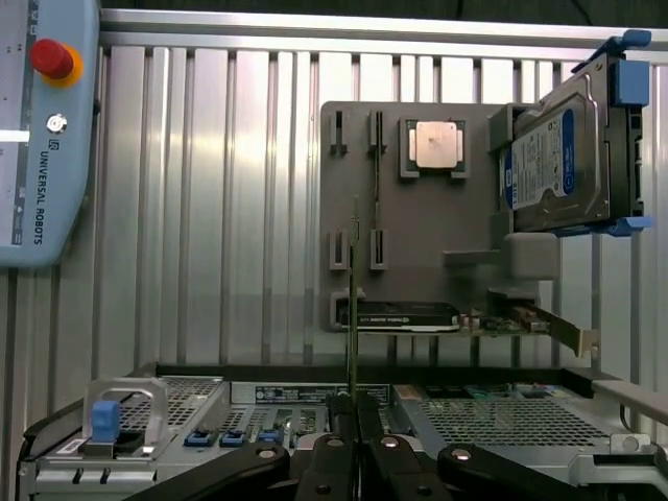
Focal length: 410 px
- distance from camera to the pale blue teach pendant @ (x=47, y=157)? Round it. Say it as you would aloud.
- thirty-five centimetres
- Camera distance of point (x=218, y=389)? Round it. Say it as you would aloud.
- thirty-four centimetres
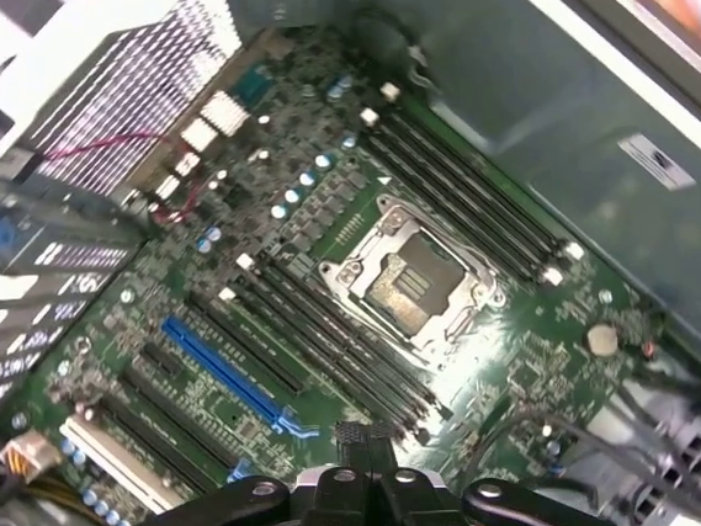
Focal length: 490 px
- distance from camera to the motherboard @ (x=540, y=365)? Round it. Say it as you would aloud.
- thirty-one centimetres
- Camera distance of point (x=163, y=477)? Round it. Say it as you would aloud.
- thirty centimetres
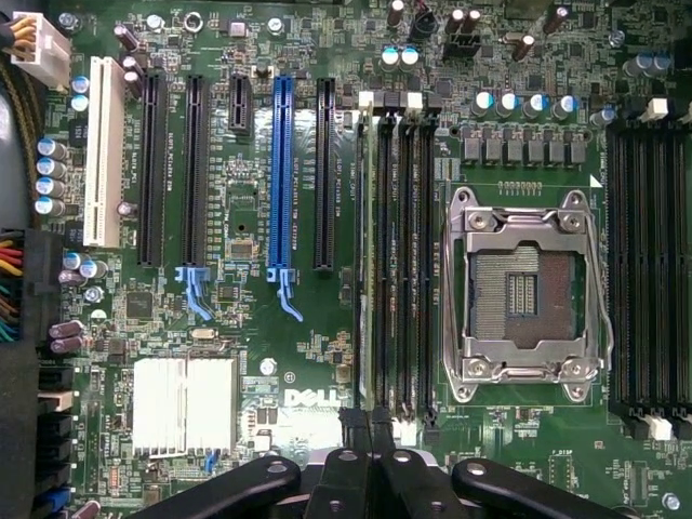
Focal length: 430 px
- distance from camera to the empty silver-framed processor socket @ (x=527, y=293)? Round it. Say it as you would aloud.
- twenty centimetres
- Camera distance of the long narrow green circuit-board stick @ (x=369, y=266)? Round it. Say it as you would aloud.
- twenty centimetres
